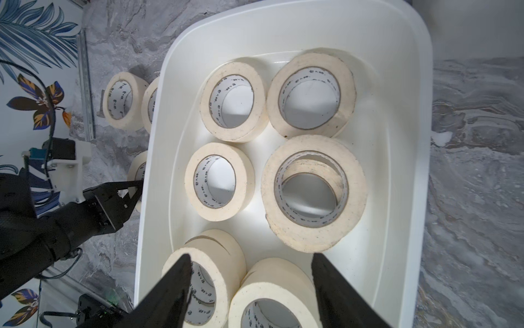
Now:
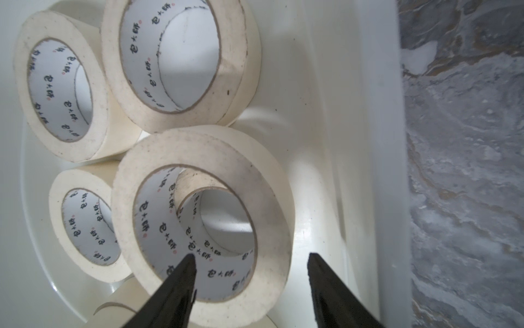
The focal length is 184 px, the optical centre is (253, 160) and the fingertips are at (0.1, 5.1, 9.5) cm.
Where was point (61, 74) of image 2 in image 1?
[224, 90]
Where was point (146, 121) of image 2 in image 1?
[282, 129]
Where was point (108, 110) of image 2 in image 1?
[260, 117]
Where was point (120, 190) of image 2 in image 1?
[275, 157]
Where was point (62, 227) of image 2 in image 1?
[192, 176]
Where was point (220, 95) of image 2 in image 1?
[331, 127]
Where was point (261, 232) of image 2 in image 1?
[353, 189]
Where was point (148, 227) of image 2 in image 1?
[277, 182]
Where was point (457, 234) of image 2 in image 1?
[455, 246]
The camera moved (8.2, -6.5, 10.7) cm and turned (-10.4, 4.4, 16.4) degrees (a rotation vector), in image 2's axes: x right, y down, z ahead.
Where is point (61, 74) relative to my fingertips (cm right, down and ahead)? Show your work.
In image 1: (224, 90)
Lens distortion: small
Without the rotation = (224, 90) rotated by (10.4, -4.4, -16.4) degrees = (180, 62)
Disparity in x = 180 − 61 = 119 px
Pixels from centre = 180 − 253 = -73 px
Depth = (focal length × move right − pixels from centre × move ahead) ÷ disparity = (184 × 8.2 − (-73) × 10.7) ÷ 119 = (1508.8 − (-781.1)) ÷ 119 = 2289.9 ÷ 119 = 19.2 cm
Right of the camera ≈ -20.1 cm
Down from the camera ≈ -8.4 cm
From the fingertips = (right, down, depth) − fingertips = (-20.1, -8.4, 19.2) − (0.1, 5.1, 9.5) = (-20.2, -13.5, 9.7) cm
Would the fingertips close on that exact spot? no
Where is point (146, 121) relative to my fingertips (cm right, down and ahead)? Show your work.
In image 1: (282, 129)
Lens distortion: small
Without the rotation = (282, 129) rotated by (10.4, -4.4, -16.4) degrees = (254, 89)
Disparity in x = 254 − 146 = 108 px
Pixels from centre = 254 − 253 = 1 px
Depth = (focal length × move right − pixels from centre × move ahead) ÷ disparity = (184 × 8.2 − 1 × 10.7) ÷ 108 = (1508.8 − 10.7) ÷ 108 = 1498.1 ÷ 108 = 13.9 cm
Right of the camera ≈ -8.1 cm
Down from the camera ≈ -2.7 cm
From the fingertips = (right, down, depth) − fingertips = (-8.1, -2.7, 13.9) − (0.1, 5.1, 9.5) = (-8.2, -7.8, 4.4) cm
Would the fingertips close on that exact spot? no
